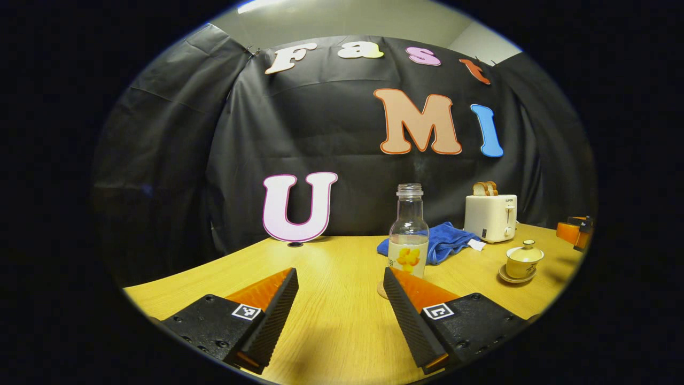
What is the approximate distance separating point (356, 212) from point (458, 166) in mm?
564

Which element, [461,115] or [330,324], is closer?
[330,324]

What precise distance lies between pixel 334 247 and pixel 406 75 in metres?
1.009

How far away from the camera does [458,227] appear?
0.722 m

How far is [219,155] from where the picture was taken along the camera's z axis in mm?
706

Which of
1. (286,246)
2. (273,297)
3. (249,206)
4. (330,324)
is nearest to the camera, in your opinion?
(273,297)

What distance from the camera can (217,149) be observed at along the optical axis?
0.699 m

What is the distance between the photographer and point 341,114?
71.6 centimetres

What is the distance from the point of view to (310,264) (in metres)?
0.448

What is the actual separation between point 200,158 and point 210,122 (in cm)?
23.3

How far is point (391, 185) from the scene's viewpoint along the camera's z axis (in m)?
0.742

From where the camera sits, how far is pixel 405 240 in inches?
9.96

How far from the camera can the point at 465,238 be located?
484 millimetres

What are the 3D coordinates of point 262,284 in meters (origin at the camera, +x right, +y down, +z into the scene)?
(-0.062, 0.077, 0.106)

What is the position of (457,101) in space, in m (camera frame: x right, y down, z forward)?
(0.626, -0.584, 0.633)

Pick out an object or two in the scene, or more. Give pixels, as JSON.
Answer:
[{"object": "cream teacup", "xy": [525, 259]}, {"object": "round coaster", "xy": [380, 292]}]

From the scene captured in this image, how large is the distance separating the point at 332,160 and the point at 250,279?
63.0 centimetres

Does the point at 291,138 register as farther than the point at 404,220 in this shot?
Yes
